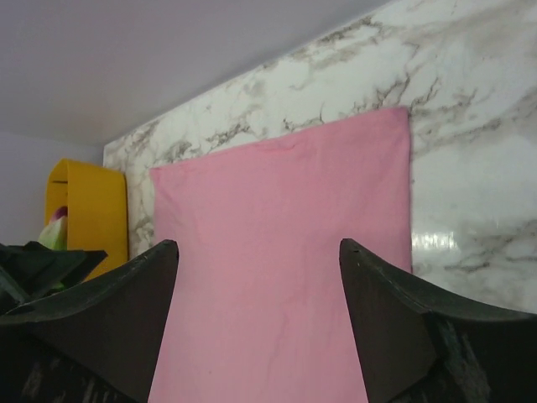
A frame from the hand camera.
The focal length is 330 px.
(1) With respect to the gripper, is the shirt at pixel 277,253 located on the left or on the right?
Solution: right
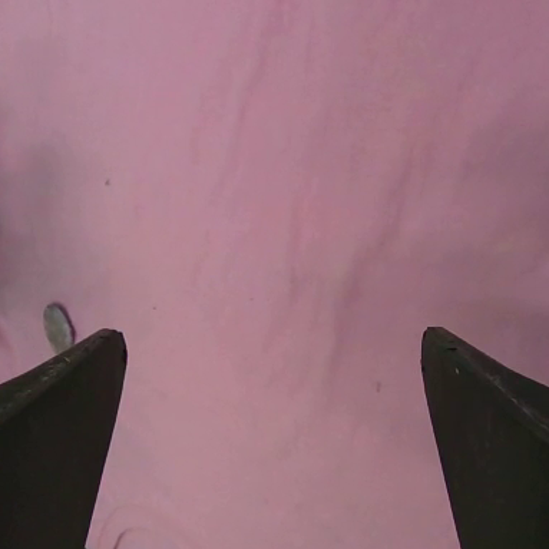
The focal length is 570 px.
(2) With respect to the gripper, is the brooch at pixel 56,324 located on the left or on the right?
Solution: left
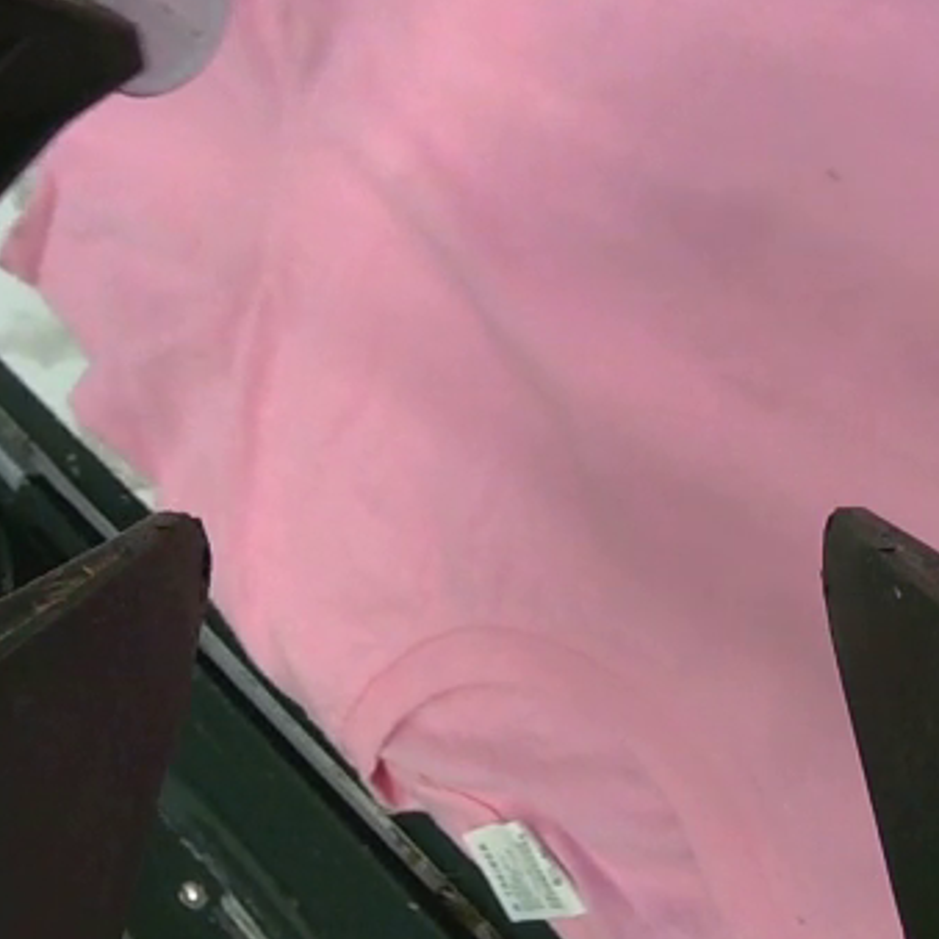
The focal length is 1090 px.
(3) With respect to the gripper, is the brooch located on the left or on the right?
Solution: left
